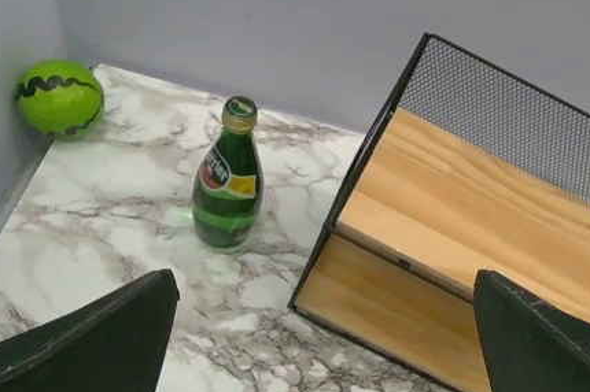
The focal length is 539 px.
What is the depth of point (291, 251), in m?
0.587
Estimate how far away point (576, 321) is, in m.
0.105
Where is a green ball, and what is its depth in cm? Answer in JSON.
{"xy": [60, 96], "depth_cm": 53.2}
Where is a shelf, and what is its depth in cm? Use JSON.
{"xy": [507, 226], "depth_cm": 46.2}
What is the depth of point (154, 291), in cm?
13.7
